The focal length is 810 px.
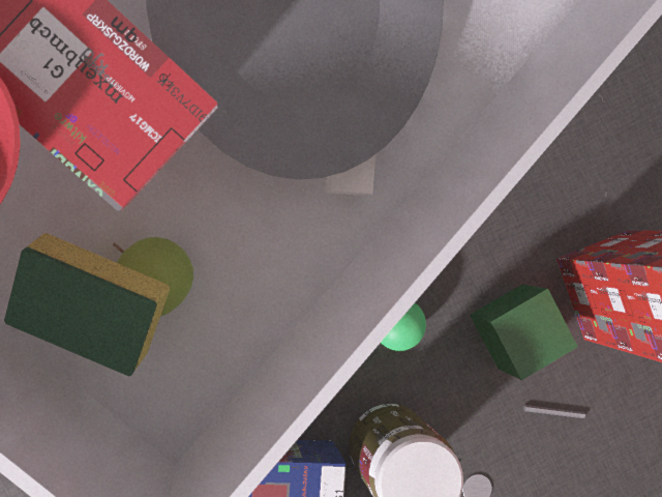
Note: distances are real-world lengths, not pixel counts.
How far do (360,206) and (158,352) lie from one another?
20.2cm

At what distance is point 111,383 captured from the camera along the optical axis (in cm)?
64.9

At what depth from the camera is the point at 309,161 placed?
603 millimetres

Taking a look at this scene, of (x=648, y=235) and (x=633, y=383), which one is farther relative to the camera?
(x=633, y=383)

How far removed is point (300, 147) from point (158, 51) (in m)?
0.146

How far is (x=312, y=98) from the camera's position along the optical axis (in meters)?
0.609

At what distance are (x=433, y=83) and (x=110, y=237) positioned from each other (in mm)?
294

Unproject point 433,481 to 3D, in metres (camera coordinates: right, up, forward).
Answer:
(0.073, -0.166, 0.578)

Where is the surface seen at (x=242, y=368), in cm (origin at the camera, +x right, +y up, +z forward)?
(-7.2, -9.7, 66.4)

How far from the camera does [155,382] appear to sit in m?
0.654

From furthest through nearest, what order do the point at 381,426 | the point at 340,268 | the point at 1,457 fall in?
the point at 340,268 > the point at 381,426 > the point at 1,457

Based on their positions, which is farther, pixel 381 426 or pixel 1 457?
pixel 381 426

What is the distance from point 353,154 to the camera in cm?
62.4

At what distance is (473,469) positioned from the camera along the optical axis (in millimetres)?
699

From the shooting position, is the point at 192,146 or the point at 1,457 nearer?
the point at 1,457

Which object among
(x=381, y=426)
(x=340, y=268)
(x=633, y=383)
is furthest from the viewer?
(x=633, y=383)

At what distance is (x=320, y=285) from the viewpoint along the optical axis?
0.672 metres

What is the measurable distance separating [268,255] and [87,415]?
0.610ft

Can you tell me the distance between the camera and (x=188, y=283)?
2.009 feet

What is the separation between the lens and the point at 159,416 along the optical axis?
2.150 ft

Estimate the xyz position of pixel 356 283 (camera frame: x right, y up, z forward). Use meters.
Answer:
(0.019, -0.025, 0.595)

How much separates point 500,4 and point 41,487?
1.689 ft

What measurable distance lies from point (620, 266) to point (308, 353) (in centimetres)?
23.9
